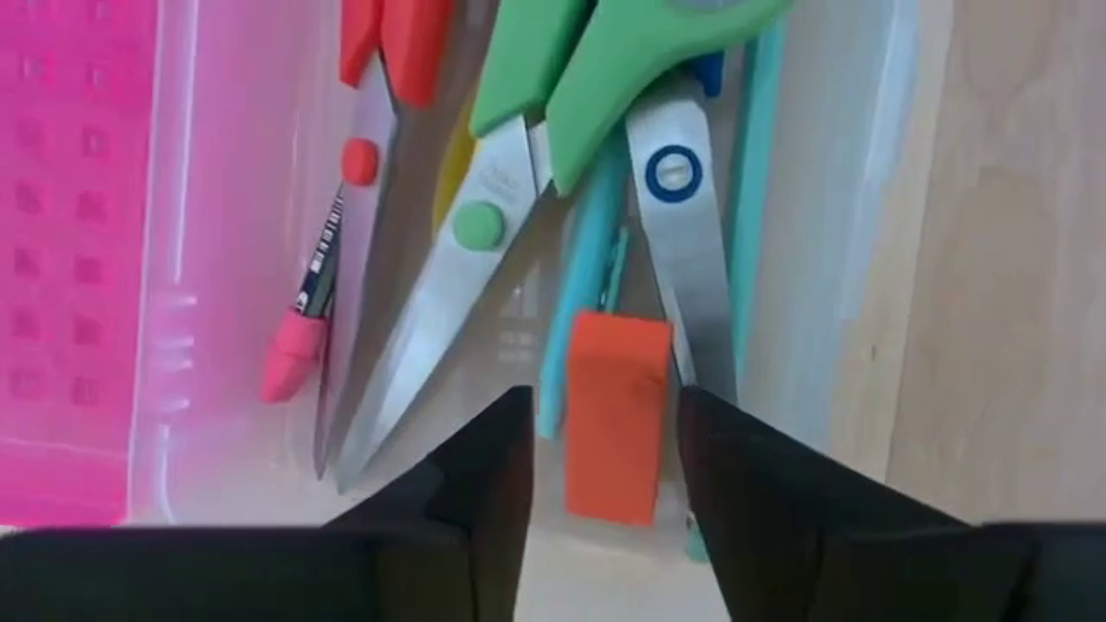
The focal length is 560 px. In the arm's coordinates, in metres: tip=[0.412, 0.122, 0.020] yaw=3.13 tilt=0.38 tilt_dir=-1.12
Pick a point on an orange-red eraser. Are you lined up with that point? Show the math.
Orange-red eraser: pixel (617, 415)
Going straight down, the gripper lands at: (611, 408)
Error right in the image ≈ 0.001 m
Error up in the image ≈ -0.002 m
Image right, in the arm's axes = (cos(yaw), sin(yaw)) = (cos(3.13), sin(3.13)) = (-1.000, 0.012)
Image up, in the arm's axes = (-sin(yaw), cos(yaw)) = (-0.012, -1.000)
Move = error right × image right + error up × image up = 0.001 × (-1.000, 0.012) + (-0.002) × (-0.012, -1.000) = (-0.001, 0.002) m
Goal = tip + move = (0.412, 0.122) + (-0.001, 0.002) = (0.411, 0.124) m
Length of the move = √((-0.001)² + 0.002²) = 0.002 m
Lined up (within 0.02 m)? 0.002 < 0.02, so yes
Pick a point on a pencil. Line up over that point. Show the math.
Pencil: pixel (310, 294)
Going straight down, the gripper lands at: (611, 408)
Error right in the image ≈ -0.071 m
Error up in the image ≈ 0.024 m
Image right, in the arm's axes = (cos(yaw), sin(yaw)) = (cos(3.13), sin(3.13)) = (-1.000, 0.012)
Image up, in the arm's axes = (-sin(yaw), cos(yaw)) = (-0.012, -1.000)
Move = error right × image right + error up × image up = -0.071 × (-1.000, 0.012) + 0.024 × (-0.012, -1.000) = (0.071, -0.025) m
Goal = tip + move = (0.412, 0.122) + (0.071, -0.025) = (0.483, 0.097) m
Length of the move = √(0.071² + (-0.025)²) = 0.075 m
Lined up to begin with (within 0.02 m)? 0.075 ≥ 0.02, so no
